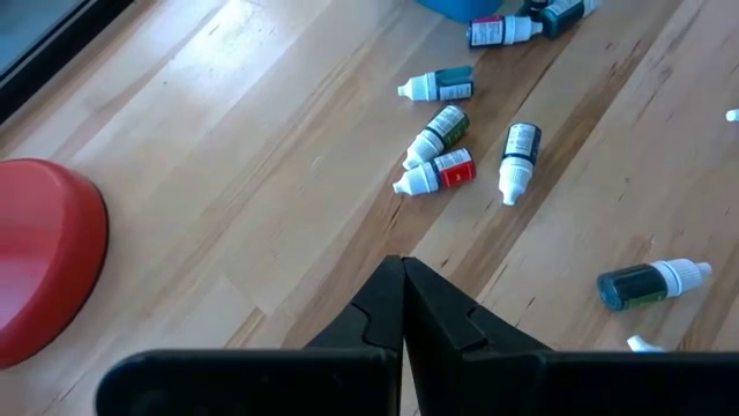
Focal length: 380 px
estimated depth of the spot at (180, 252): 24.9 cm.
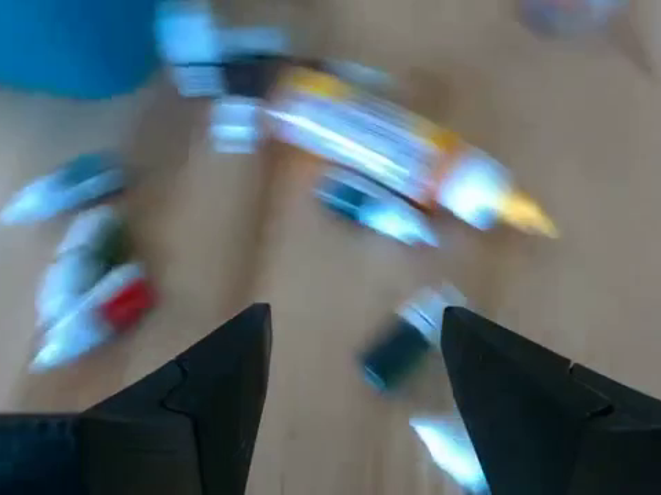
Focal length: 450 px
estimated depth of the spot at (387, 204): 18.8 cm.
